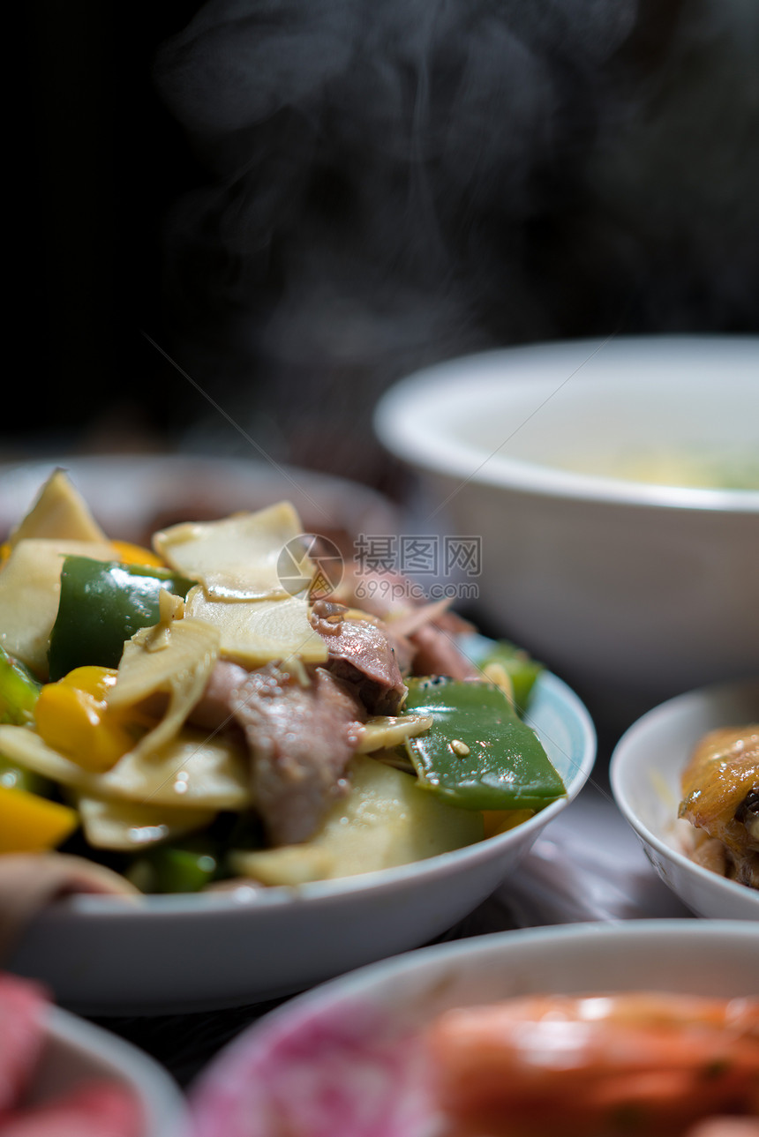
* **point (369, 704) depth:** 447 mm.
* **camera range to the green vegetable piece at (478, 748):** 436 mm.
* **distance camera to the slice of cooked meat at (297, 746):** 398 mm.
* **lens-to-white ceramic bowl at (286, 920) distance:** 362 mm.
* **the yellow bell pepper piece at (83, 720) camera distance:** 399 mm.
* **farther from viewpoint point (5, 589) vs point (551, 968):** Point (5, 589).
